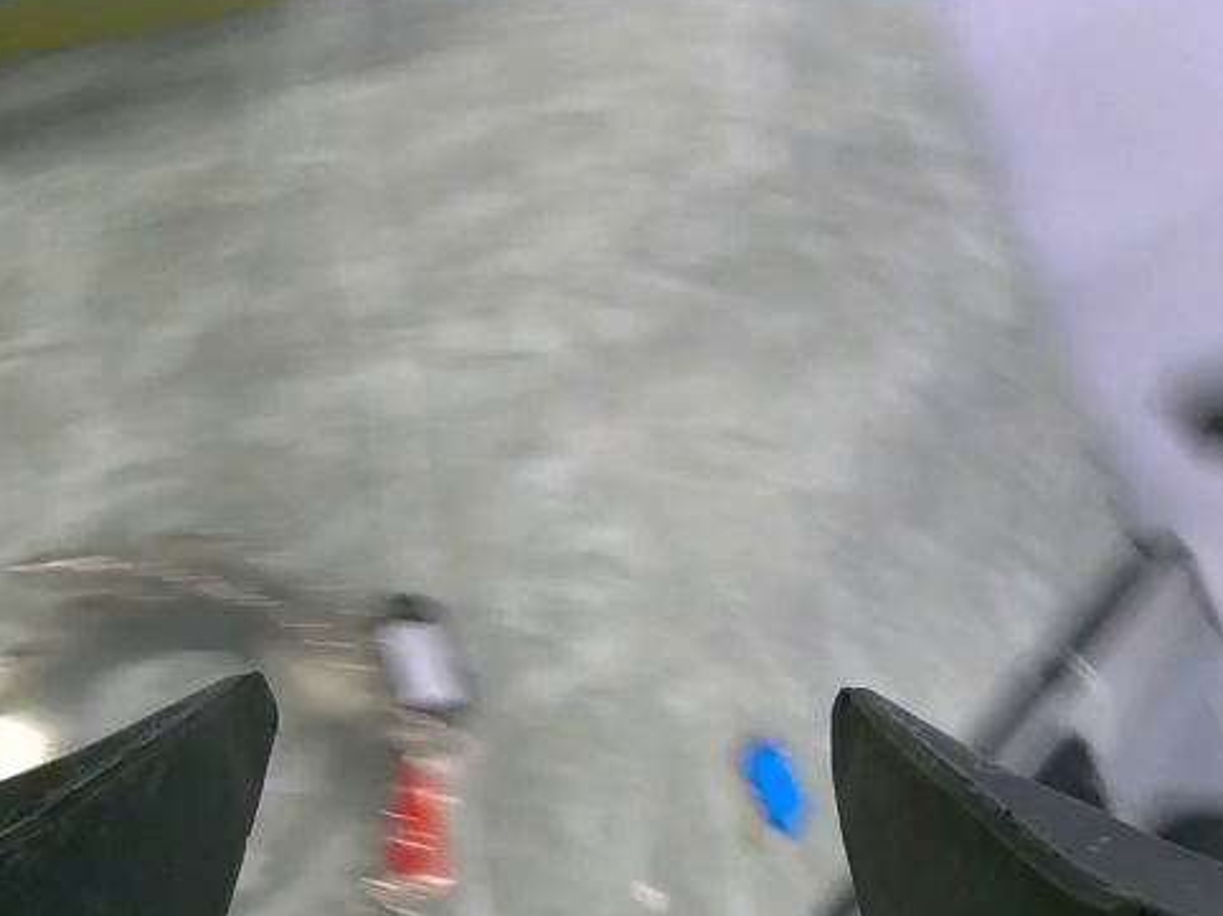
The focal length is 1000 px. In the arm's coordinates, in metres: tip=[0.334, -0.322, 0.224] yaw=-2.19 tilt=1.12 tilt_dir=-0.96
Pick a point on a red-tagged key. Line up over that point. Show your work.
Red-tagged key: at (417, 815)
Spot straight below the gripper: (203, 705)
Offset right in the image ≈ 0.077 m
Offset up in the image ≈ -0.039 m
Image right, in the arm's axes = (cos(yaw), sin(yaw)) = (cos(-2.19), sin(-2.19)) = (-0.580, -0.814)
Image up, in the arm's axes = (-sin(yaw), cos(yaw)) = (0.814, -0.580)
Move = offset right × image right + offset up × image up = 0.077 × (-0.580, -0.814) + (-0.039) × (0.814, -0.580) = (-0.076, -0.040) m
Target = tip + move = (0.334, -0.322) + (-0.076, -0.040) = (0.258, -0.362) m
Distance to move = √((-0.076)² + (-0.040)²) = 0.086 m
Lined up to begin with (within 0.02 m)? 0.086 ≥ 0.02, so no
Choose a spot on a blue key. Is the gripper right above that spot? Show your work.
Blue key: at (767, 765)
Spot straight below the gripper: (203, 705)
Offset right in the image ≈ 0.245 m
Offset up in the image ≈ -0.024 m
Image right, in the arm's axes = (cos(yaw), sin(yaw)) = (cos(-2.19), sin(-2.19)) = (-0.580, -0.814)
Image up, in the arm's axes = (-sin(yaw), cos(yaw)) = (0.814, -0.580)
Move = offset right × image right + offset up × image up = 0.245 × (-0.580, -0.814) + (-0.024) × (0.814, -0.580) = (-0.162, -0.186) m
Target = tip + move = (0.334, -0.322) + (-0.162, -0.186) = (0.172, -0.508) m
Distance to move = √((-0.162)² + (-0.186)²) = 0.247 m
Lined up (within 0.02 m)? 0.247 ≥ 0.02, so no
